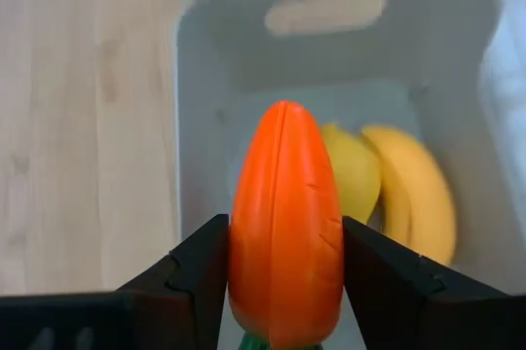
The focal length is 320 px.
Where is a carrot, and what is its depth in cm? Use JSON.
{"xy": [286, 238], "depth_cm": 8.8}
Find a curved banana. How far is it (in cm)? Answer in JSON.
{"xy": [409, 158], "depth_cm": 15.8}
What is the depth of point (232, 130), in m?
0.20
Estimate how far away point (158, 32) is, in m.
0.23
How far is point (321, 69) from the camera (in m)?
0.19
